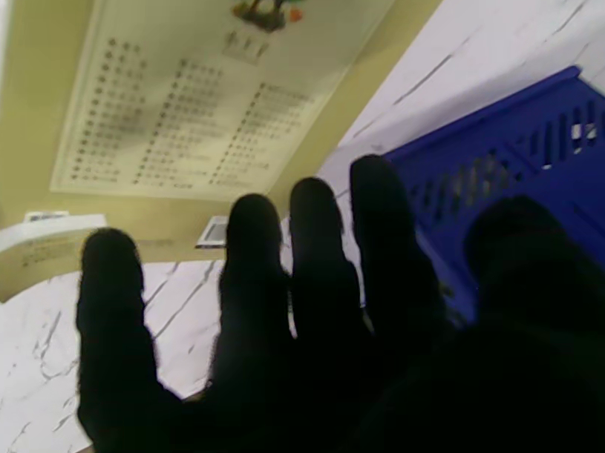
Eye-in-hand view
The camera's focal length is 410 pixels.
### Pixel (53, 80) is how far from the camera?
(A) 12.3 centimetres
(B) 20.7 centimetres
(A)

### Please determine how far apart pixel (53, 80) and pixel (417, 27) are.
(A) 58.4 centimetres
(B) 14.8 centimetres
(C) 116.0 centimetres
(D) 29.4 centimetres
(B)

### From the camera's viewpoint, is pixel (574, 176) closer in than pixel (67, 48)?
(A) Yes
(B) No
(B)

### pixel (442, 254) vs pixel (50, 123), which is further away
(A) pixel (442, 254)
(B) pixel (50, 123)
(A)

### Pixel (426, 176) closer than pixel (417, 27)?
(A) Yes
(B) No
(B)

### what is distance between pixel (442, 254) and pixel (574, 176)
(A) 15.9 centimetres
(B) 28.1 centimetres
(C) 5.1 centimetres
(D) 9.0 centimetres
(D)

